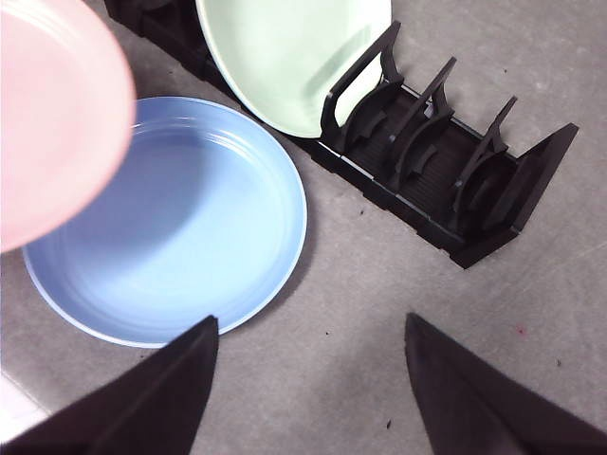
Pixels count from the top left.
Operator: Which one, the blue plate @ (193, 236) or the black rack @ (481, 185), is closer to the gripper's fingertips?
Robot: The blue plate.
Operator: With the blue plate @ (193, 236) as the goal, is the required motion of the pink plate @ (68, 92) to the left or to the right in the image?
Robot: Right.
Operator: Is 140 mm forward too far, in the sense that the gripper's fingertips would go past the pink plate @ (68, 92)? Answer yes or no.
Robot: No.
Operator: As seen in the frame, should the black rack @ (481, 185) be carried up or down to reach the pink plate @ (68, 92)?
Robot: Up.
